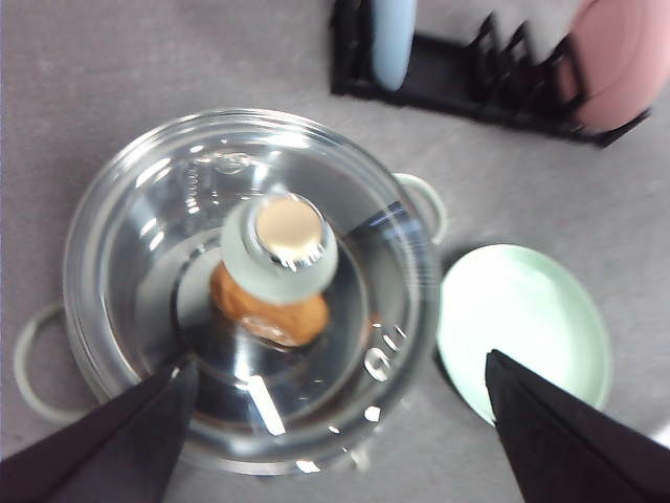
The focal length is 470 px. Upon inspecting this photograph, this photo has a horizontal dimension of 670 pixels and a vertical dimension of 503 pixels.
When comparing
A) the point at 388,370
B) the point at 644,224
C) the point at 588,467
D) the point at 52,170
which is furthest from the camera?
the point at 644,224

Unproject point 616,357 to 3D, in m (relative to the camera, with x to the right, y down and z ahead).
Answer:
(0.308, 0.123, 0.550)

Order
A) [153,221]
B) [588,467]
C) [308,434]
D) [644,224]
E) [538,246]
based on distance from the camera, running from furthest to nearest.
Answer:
[644,224], [538,246], [153,221], [308,434], [588,467]

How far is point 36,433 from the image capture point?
1.182 ft

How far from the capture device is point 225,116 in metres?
0.345

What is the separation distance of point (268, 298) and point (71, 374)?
8.44 inches

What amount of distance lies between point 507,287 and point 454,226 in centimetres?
9.0

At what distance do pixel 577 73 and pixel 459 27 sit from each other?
184mm

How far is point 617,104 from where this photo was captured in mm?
565

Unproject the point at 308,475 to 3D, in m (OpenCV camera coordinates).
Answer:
(-0.034, 0.191, 0.406)

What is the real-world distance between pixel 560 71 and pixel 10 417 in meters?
0.718

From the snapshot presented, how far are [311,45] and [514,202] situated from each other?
12.60 inches

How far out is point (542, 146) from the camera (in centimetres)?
65.0

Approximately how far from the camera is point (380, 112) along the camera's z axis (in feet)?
1.920

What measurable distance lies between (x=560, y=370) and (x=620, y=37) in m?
0.378

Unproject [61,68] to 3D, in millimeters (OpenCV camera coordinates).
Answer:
(-290, -184, 483)

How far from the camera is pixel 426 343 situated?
13.10 inches

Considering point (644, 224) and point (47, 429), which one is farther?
point (644, 224)

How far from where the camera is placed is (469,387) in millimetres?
477

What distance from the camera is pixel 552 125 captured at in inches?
25.21

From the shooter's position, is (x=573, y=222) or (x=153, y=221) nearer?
(x=153, y=221)

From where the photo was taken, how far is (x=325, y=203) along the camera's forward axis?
421mm

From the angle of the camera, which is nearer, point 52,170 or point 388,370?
point 388,370
